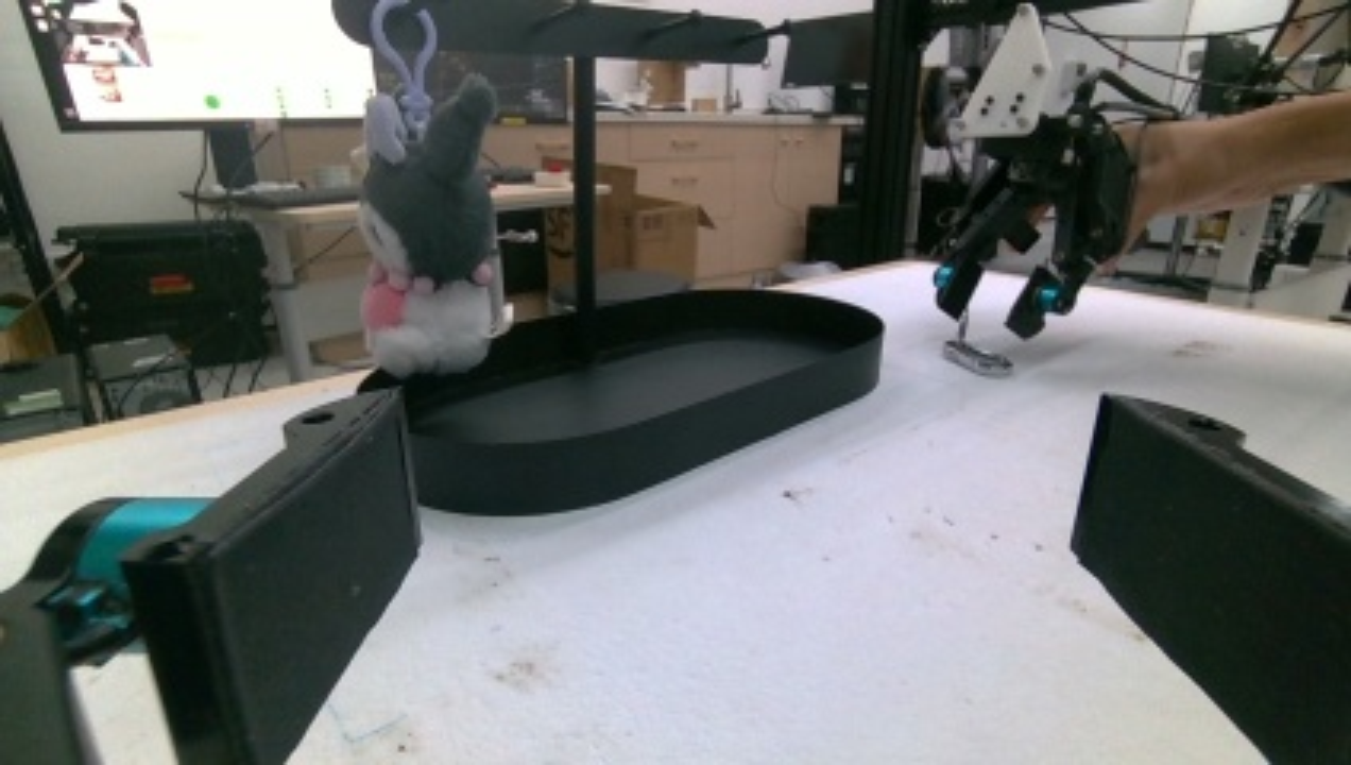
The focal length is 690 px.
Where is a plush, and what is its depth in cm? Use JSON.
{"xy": [425, 218], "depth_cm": 29.0}
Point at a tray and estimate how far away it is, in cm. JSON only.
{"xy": [603, 403], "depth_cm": 36.5}
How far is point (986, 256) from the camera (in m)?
0.448
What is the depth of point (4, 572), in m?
0.227
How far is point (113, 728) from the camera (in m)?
0.166
